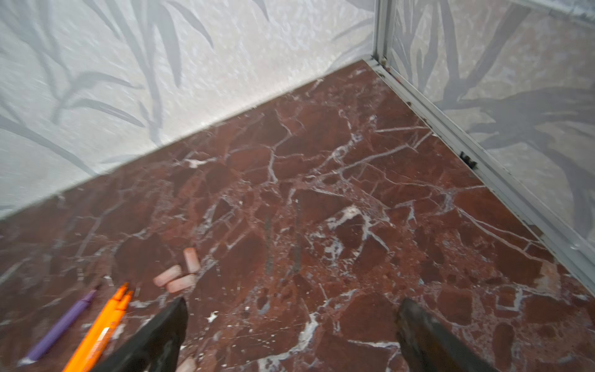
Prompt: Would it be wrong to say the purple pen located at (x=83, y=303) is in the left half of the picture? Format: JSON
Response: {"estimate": "no"}

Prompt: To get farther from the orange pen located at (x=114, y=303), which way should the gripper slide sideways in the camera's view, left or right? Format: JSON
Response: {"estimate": "right"}

